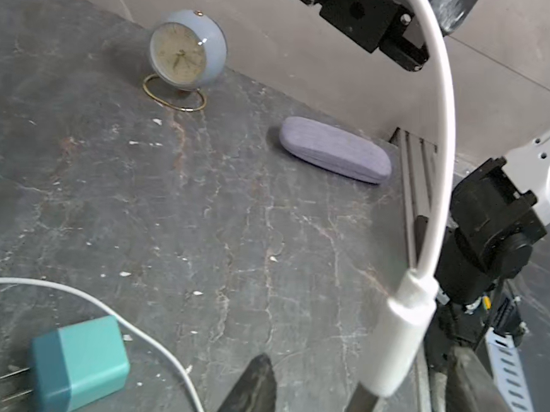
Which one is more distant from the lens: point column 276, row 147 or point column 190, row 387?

Point column 276, row 147.

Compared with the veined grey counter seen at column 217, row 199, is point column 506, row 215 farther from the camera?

No.

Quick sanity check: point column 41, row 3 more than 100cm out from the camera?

No.

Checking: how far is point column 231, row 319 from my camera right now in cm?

37.1cm.

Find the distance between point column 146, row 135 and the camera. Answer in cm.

48.4cm.

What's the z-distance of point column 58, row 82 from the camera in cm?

49.9cm.

